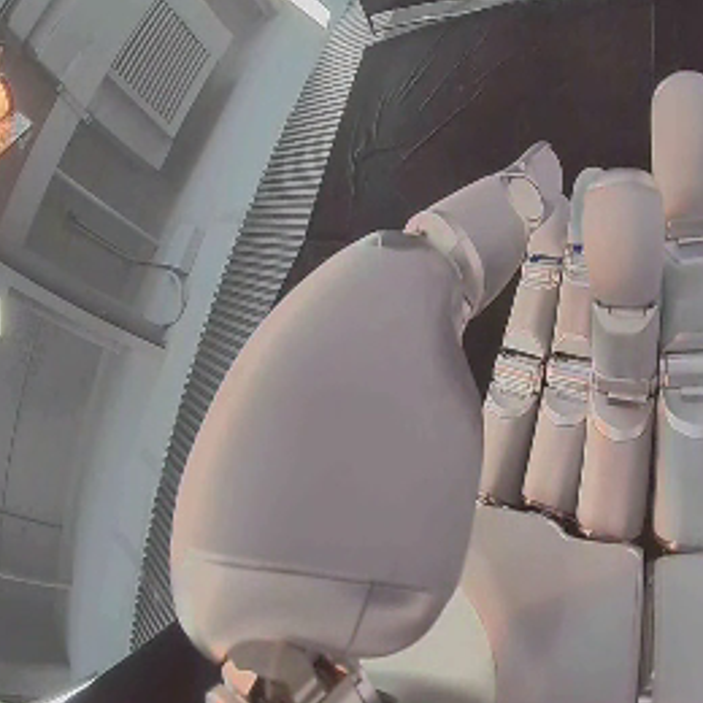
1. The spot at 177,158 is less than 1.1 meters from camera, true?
No.
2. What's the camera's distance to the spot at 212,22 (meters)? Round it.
About 1.57 meters.
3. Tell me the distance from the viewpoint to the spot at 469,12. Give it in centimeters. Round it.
About 96 centimeters.
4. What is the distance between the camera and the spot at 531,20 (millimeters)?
About 796 millimeters.
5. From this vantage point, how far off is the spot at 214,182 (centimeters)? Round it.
About 154 centimeters.
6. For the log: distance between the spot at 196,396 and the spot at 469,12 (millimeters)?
About 1383 millimeters.
